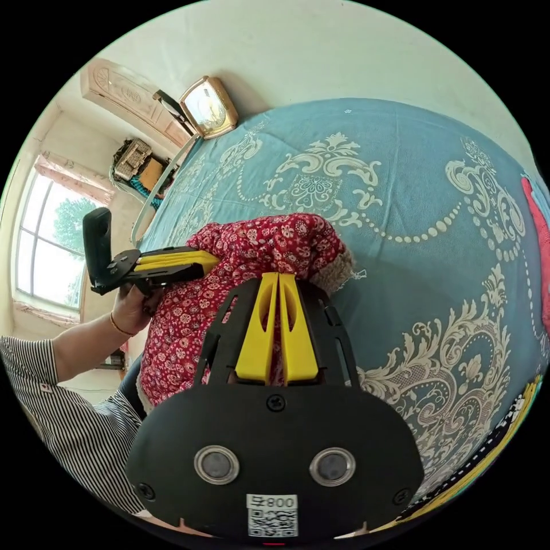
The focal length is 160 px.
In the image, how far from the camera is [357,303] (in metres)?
0.224

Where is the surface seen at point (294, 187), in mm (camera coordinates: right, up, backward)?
(40, 215, -340)

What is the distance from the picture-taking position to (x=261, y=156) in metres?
0.435

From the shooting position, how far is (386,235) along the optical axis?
0.728ft

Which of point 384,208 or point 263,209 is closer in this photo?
point 384,208

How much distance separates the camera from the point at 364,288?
224 mm

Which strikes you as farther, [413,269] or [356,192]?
[356,192]

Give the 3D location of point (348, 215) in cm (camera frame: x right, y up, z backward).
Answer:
(13.1, 11.6, -26.2)

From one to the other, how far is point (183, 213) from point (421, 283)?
0.816m

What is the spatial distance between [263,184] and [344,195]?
227 millimetres

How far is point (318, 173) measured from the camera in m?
0.316

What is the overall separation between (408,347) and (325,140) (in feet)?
1.644

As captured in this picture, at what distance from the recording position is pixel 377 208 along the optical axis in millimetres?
237

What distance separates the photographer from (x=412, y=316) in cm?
17.8

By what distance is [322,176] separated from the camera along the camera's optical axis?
309 millimetres

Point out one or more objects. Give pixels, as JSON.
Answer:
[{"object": "jacket", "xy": [258, 246]}, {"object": "framed clock", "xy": [209, 109]}]

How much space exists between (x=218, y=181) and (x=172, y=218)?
31.8 centimetres
